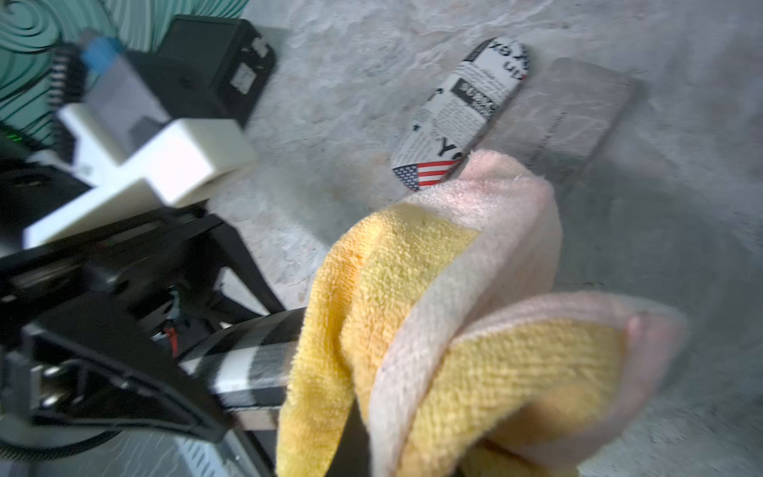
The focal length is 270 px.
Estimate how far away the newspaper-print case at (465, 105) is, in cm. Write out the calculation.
Real size ≈ 17.4 cm
Opposite edges: (401, 182), (518, 42)
Apparent size = sqrt((518 - 401)^2 + (182 - 42)^2) = 182 px
Depth = focal length * real size / apparent size = 270 * 17.4 / 182 = 25.8 cm
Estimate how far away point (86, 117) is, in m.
0.099
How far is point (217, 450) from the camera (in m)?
0.304
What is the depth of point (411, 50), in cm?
33.8
